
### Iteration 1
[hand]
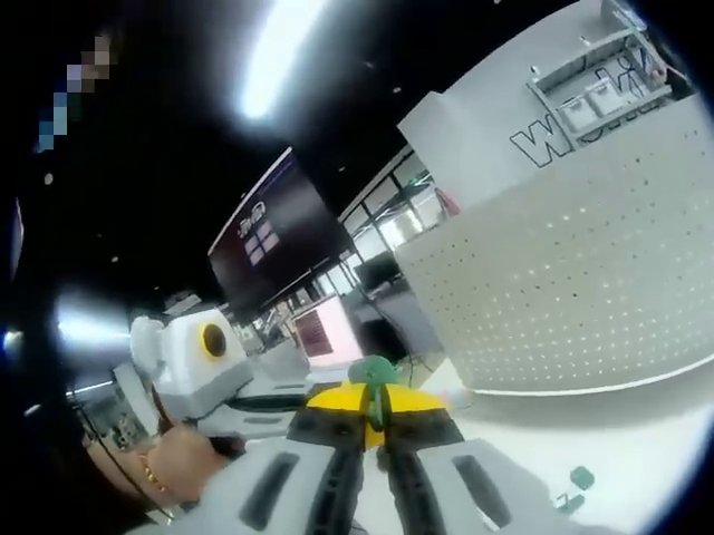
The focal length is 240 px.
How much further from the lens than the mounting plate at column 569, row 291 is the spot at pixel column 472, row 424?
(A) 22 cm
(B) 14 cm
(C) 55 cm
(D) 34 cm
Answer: (B) 14 cm
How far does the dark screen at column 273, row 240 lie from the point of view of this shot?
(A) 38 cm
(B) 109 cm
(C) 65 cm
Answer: (C) 65 cm

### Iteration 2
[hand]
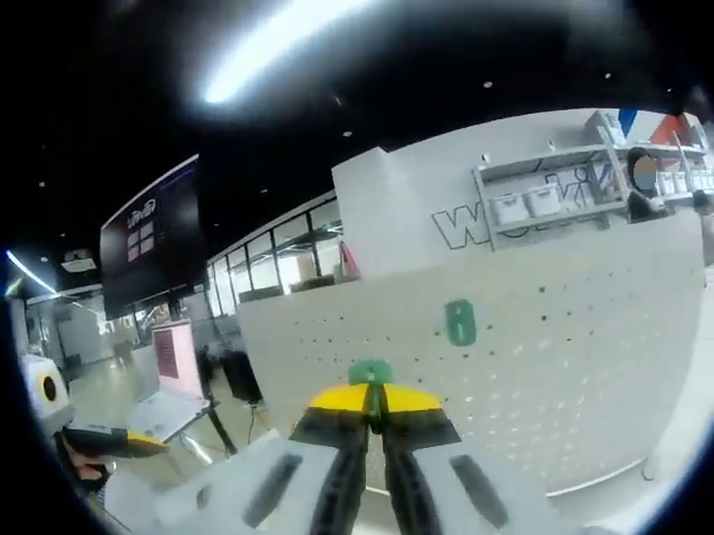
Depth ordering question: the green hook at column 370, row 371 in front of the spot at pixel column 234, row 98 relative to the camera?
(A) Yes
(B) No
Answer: (A) Yes
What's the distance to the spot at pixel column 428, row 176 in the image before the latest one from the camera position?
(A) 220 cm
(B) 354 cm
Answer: (B) 354 cm
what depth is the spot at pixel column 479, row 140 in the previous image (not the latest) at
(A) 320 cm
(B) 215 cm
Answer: (B) 215 cm
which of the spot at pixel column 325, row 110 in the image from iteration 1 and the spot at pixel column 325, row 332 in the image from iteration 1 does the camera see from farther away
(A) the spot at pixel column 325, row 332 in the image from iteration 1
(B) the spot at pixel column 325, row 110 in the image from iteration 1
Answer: (B) the spot at pixel column 325, row 110 in the image from iteration 1
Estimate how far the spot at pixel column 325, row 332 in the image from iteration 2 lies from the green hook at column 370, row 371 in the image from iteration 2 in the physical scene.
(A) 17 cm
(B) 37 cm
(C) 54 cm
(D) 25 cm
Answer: (A) 17 cm
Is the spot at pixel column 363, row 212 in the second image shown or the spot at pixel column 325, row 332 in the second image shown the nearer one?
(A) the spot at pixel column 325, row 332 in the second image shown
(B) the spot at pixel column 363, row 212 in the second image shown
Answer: (A) the spot at pixel column 325, row 332 in the second image shown
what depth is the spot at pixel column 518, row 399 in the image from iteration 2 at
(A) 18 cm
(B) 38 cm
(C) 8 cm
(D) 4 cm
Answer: (A) 18 cm
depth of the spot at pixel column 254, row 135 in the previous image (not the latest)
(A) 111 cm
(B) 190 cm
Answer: (B) 190 cm
